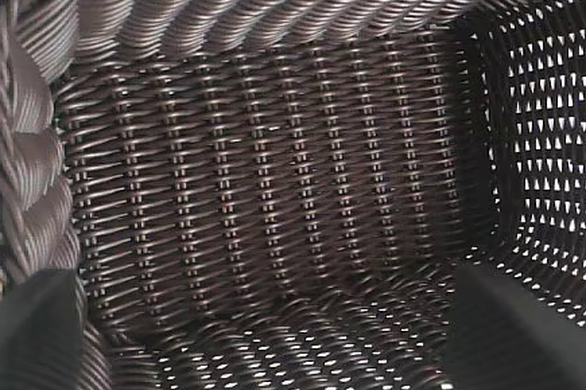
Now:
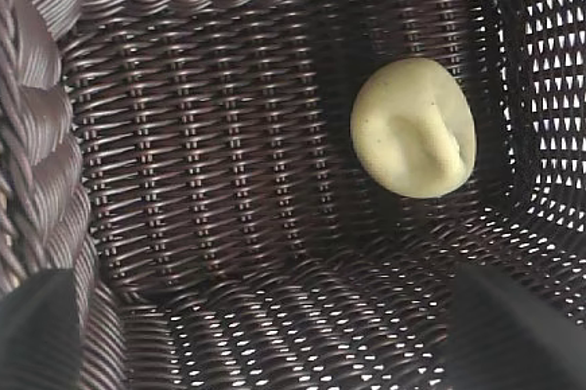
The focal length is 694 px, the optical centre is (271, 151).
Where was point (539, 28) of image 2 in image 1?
[520, 72]
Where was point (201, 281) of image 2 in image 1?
[190, 322]
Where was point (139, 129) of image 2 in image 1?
[129, 170]
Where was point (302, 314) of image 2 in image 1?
[290, 355]
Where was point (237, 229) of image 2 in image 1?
[226, 269]
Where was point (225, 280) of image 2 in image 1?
[214, 320]
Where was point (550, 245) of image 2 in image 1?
[535, 285]
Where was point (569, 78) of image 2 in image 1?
[550, 120]
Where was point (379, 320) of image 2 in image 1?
[366, 362]
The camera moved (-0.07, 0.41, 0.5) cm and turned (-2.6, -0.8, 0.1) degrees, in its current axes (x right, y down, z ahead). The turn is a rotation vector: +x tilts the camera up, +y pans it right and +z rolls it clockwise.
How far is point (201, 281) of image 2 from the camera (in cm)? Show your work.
Match in image 1: (190, 322)
Lens distortion: small
With the camera's turn undone = (190, 322) rotated by (2.6, 0.8, -0.1) degrees = (201, 289)
Parallax in y = 289 - 281 = 8 px, too small to triangulate
Estimated depth: about 31.1 cm
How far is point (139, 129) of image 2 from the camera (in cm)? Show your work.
Match in image 1: (129, 170)
Lens distortion: small
With the camera's turn undone = (129, 170) rotated by (2.6, 0.8, -0.1) degrees = (139, 139)
Parallax in y = 139 - 129 = 10 px
Pixels from centre = 139 - 151 = -12 px
Depth = (focal length * move down - pixels from centre * move ahead) / parallax = (694 * 0.41 - (-12) * 0.5) / 10 = (284.54 - (-6)) / 10 = 290.54 / 10 = 29.1 cm
